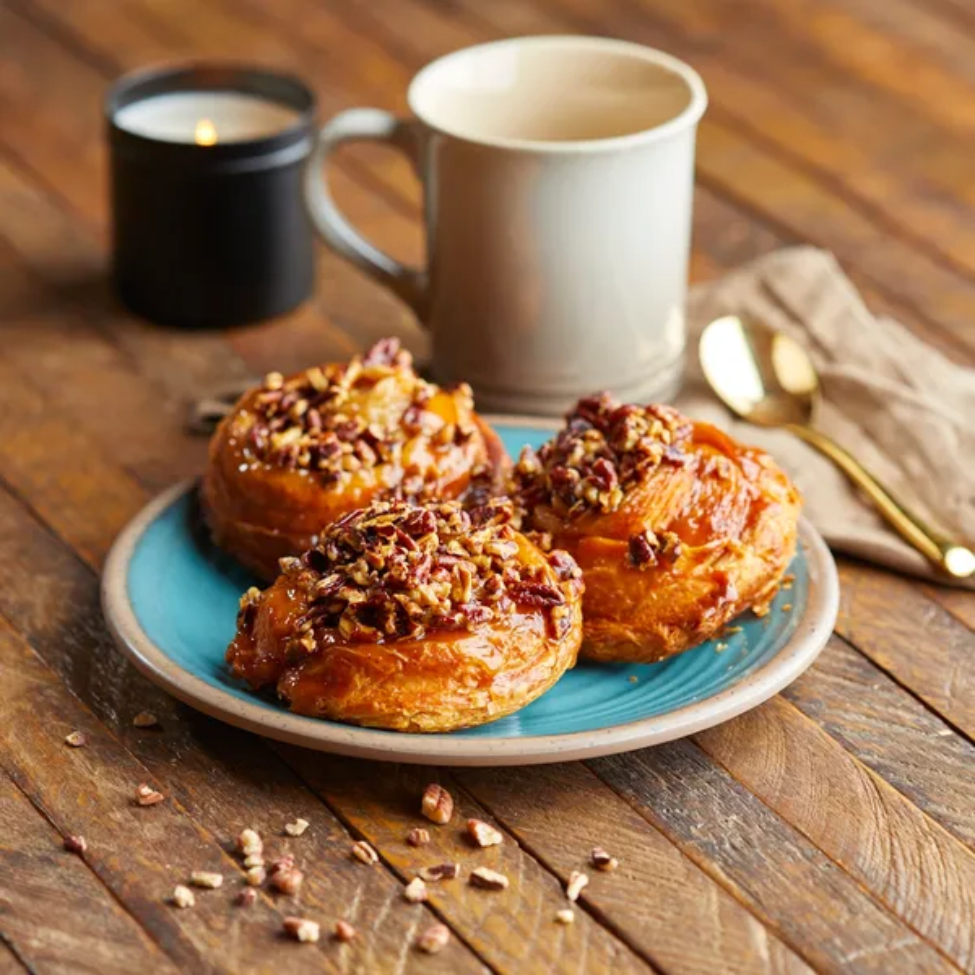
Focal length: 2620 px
<question>Check: the black candle jar nearer than 610 mm to camera? (Y/N)</question>
<answer>N</answer>
<question>Which one's nearer, the white ceramic mug or the blue ceramic plate? Use a full sentence.</question>
<answer>When the white ceramic mug and the blue ceramic plate are compared by distance to the camera, the closer is the blue ceramic plate.</answer>
<question>Note to self: check how much farther the spot at pixel (948, 277) is from the camera than the spot at pixel (267, 441). Use a full sentence.</question>
<answer>Seen from the camera, the spot at pixel (948, 277) lies further off than the spot at pixel (267, 441) by about 217 mm.</answer>
<question>Find the distance between the pecan sticky bun near (413, 619) and the camera. Use a full sentence.</question>
<answer>From the look of it, the pecan sticky bun near (413, 619) is 696 mm from the camera.</answer>
<question>What is the depth value of the spot at pixel (355, 676)? Use a full sentence.</question>
<answer>The estimated depth of the spot at pixel (355, 676) from the camera is 693 mm.</answer>
<question>distance between the black candle jar near (210, 192) and the blue ceramic plate near (558, 725)? Use a full sentence.</question>
<answer>As the crow flies, the black candle jar near (210, 192) to the blue ceramic plate near (558, 725) is 299 mm.</answer>
<question>Estimate the distance from the camera to the spot at pixel (307, 498). Use a full sentence.</question>
<answer>The distance from the camera to the spot at pixel (307, 498) is 766 mm.</answer>
